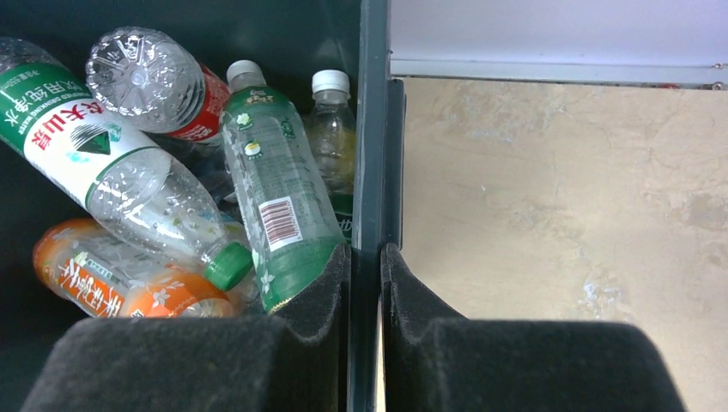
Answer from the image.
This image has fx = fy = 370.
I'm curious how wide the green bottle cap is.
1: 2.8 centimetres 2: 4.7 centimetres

1

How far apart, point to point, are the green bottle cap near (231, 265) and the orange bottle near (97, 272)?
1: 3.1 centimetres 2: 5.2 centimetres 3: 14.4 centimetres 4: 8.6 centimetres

4

